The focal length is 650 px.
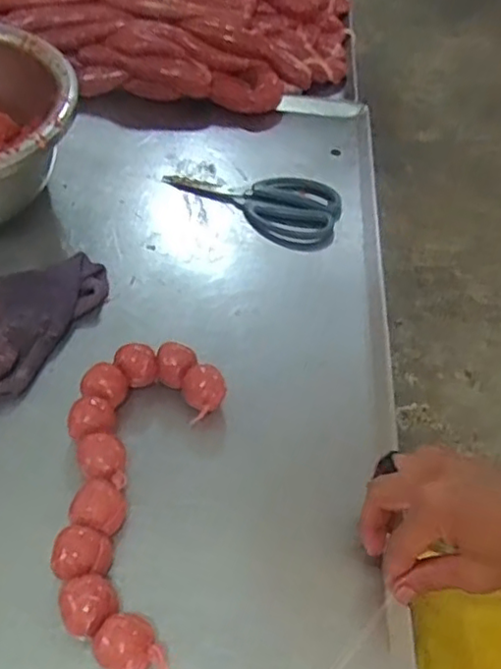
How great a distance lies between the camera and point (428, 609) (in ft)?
1.464

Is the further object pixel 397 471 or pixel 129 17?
pixel 129 17

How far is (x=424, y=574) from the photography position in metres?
0.399

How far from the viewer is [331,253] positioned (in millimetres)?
660

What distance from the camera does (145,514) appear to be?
46.2cm

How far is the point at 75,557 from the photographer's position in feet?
1.322

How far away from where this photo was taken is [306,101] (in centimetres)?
82.3

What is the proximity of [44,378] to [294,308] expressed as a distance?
236 mm

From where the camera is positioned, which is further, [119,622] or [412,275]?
[412,275]

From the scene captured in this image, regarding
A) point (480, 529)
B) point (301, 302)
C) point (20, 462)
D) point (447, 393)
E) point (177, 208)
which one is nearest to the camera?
point (480, 529)

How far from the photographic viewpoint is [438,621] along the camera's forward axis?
0.439 meters

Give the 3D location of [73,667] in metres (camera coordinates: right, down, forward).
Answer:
(-0.110, 0.207, 0.389)

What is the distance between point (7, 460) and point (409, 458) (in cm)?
29.4

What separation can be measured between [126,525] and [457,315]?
1.486 m

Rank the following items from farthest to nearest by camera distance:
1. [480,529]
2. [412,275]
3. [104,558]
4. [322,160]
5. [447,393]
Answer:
1. [412,275]
2. [447,393]
3. [322,160]
4. [104,558]
5. [480,529]

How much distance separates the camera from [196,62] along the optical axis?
797mm

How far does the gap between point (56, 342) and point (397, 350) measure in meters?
1.270

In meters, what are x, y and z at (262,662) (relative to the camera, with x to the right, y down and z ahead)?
(0.008, 0.209, 0.398)

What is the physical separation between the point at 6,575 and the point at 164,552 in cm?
10.9

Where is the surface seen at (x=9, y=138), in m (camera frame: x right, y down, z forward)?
(-0.263, -0.213, 0.716)

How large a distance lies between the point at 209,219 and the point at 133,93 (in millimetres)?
240

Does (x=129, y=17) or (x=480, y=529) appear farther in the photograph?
(x=129, y=17)

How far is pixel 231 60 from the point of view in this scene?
2.616 ft
